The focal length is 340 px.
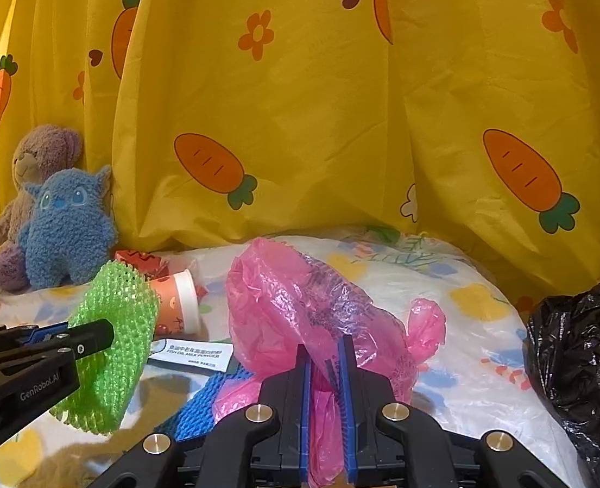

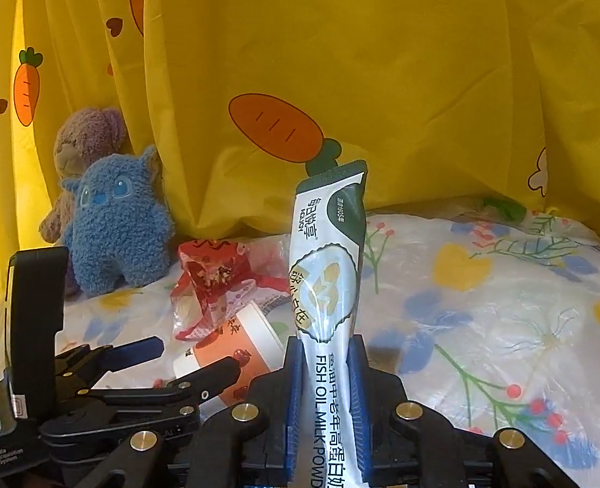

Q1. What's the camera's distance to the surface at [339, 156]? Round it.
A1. Around 0.41m.

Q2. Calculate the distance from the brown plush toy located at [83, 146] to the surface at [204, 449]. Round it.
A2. 0.62m

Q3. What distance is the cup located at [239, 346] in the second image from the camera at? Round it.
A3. About 0.22m from the camera.

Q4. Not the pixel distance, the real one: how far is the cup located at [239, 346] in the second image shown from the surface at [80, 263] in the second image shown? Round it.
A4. Around 0.36m.

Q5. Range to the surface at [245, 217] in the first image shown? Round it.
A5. It's about 0.56m away.

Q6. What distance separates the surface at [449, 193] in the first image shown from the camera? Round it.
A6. Depth: 0.46m.

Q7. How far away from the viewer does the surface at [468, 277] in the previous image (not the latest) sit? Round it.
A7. Its depth is about 0.42m.

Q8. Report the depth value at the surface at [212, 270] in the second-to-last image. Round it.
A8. It's about 0.48m away.

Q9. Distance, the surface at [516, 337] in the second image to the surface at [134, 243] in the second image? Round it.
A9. roughly 0.46m

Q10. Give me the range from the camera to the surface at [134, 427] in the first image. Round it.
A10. 0.22m.

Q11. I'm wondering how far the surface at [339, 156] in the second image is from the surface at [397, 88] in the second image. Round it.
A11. Roughly 0.13m.

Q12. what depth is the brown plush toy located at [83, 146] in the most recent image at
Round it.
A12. Around 0.50m.

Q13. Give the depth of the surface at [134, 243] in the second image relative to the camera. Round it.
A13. Approximately 0.43m.

